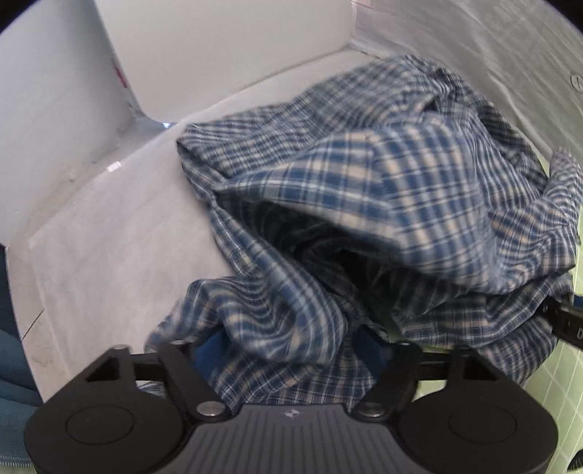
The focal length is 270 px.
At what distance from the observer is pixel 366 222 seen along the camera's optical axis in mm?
110

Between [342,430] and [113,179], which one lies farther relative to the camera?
[113,179]

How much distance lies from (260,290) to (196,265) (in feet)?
0.211

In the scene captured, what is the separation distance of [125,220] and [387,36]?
447mm

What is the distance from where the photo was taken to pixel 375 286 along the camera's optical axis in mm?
156

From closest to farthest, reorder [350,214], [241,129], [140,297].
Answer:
[350,214], [140,297], [241,129]

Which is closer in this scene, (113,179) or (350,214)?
(350,214)

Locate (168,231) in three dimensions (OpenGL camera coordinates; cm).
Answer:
(-9.5, 2.2, -19.0)

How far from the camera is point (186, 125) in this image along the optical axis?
244 mm

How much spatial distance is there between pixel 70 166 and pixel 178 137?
0.158 m

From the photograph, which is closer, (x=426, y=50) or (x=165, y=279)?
(x=165, y=279)

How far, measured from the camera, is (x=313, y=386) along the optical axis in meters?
0.140

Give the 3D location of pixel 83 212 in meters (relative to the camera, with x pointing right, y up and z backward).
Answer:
(-0.204, 0.047, -0.205)

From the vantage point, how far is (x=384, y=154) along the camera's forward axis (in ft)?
0.359

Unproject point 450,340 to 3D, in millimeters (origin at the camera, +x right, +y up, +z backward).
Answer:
(94, -48, -141)

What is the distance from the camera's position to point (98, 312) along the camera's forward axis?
0.163m

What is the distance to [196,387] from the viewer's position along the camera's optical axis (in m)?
0.067

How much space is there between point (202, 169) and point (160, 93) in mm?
187

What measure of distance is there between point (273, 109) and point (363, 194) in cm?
19.0

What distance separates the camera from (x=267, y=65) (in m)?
0.297

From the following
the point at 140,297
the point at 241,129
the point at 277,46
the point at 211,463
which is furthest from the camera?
the point at 277,46

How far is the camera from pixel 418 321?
0.147 metres

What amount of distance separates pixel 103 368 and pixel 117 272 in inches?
5.01
